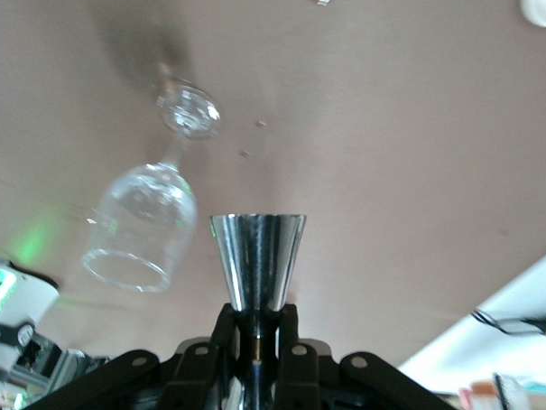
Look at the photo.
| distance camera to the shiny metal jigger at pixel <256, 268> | 133 millimetres |
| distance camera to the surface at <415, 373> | 1132 millimetres |
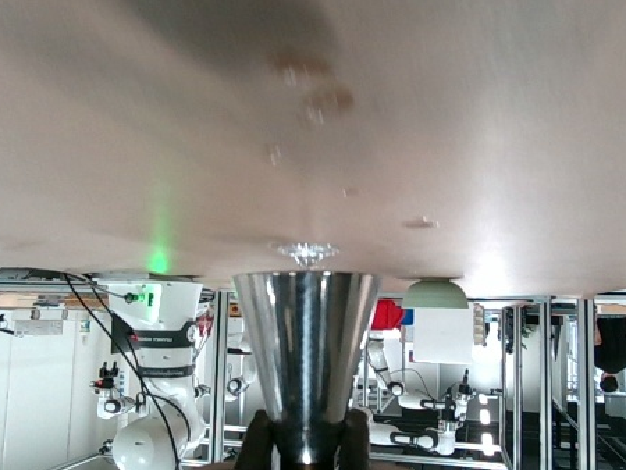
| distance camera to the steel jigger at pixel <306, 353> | 130 millimetres |
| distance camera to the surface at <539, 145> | 199 millimetres |
